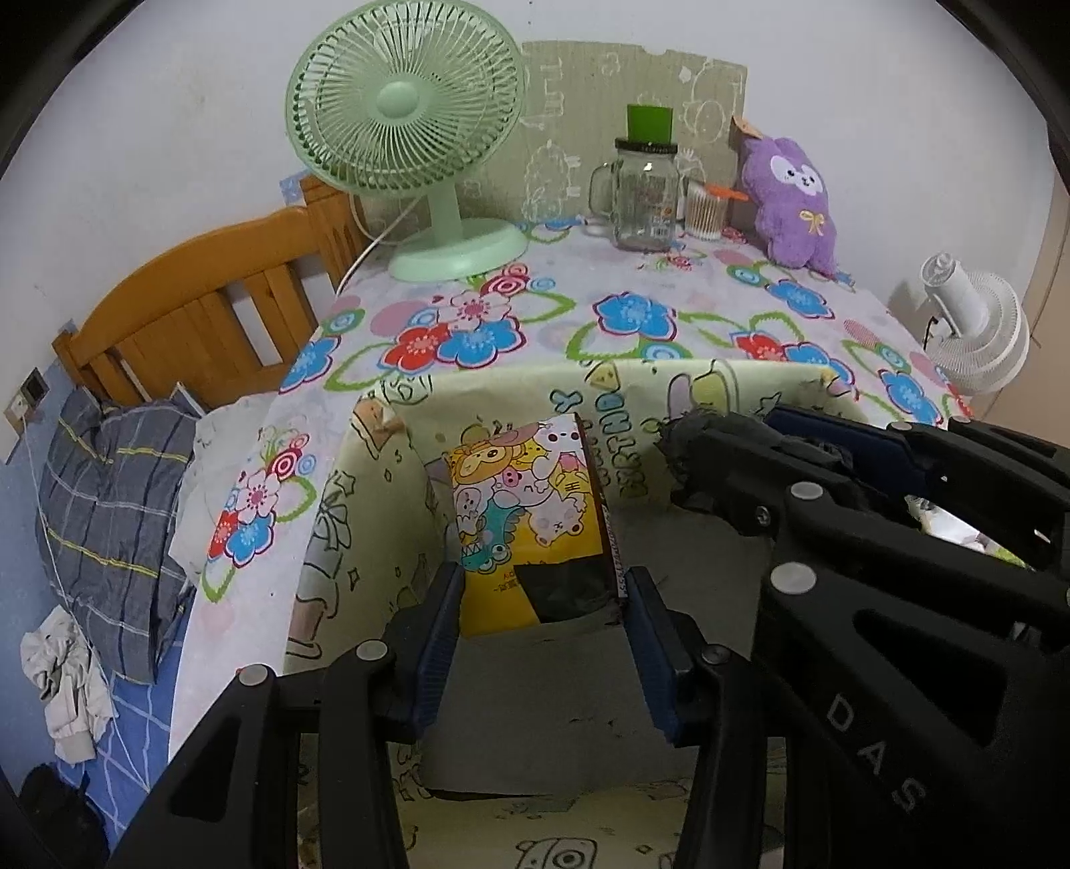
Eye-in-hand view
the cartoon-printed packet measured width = 0.045 meters
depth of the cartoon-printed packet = 0.118 meters
